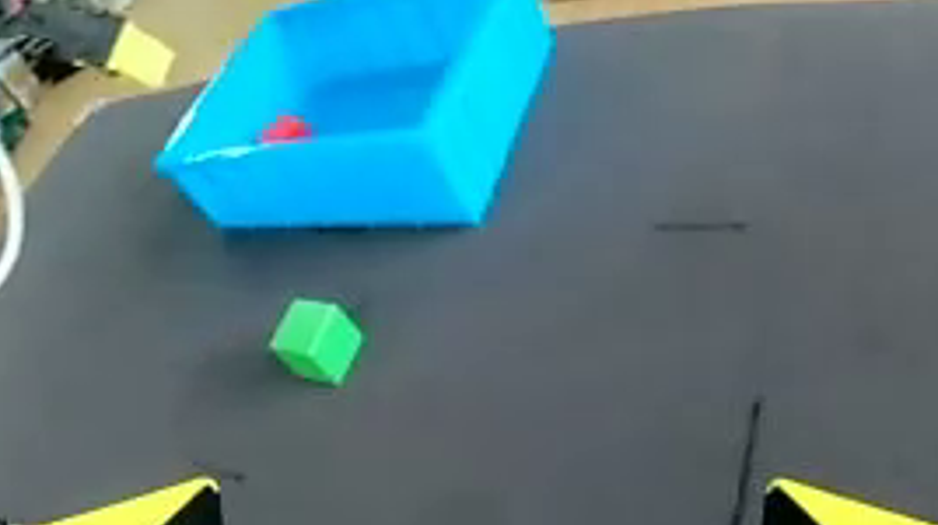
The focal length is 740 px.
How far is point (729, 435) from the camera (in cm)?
27.4
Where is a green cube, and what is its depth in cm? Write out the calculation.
Position in the image: (316, 341)
Edges: (277, 320), (356, 360)
Size in pixels = sqrt((356 - 277)^2 + (360 - 320)^2) = 89 px
Physical size ≈ 4.6 cm
Depth = focal length * physical size / size in pixels = 740 * 4.6 / 89 = 38.2 cm
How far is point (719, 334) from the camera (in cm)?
30.6
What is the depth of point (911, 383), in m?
0.255
